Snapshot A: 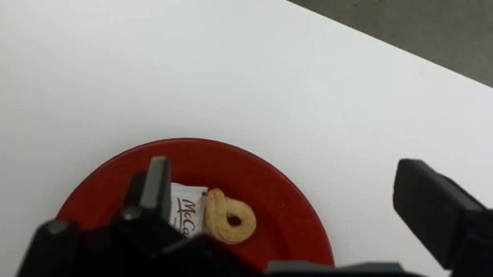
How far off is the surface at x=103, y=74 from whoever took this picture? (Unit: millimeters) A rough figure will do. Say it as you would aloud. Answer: three hundred seventy-nine millimetres
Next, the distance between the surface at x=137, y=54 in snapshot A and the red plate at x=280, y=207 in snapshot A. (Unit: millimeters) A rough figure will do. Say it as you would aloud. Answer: one hundred ninety-six millimetres
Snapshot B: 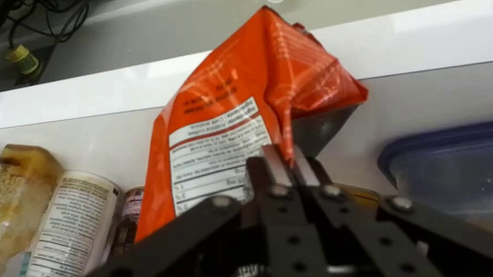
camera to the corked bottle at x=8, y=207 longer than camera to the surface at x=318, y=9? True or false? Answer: false
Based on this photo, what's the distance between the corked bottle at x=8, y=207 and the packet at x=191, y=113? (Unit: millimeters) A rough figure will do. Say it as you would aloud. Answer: two hundred millimetres
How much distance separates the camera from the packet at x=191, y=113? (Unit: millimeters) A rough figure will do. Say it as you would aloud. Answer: one hundred eighty-two millimetres
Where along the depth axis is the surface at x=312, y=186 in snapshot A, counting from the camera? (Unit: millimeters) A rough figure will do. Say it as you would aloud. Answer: three hundred ninety-seven millimetres
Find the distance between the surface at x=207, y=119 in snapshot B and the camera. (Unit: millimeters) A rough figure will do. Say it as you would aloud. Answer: one hundred seventy-eight millimetres
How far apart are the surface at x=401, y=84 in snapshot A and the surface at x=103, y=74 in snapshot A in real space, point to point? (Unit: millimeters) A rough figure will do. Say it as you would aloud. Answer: two hundred eighty-one millimetres
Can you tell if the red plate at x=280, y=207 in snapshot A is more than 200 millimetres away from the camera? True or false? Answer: true
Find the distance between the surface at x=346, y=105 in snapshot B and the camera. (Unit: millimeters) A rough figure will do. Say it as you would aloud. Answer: one hundred seventy-six millimetres
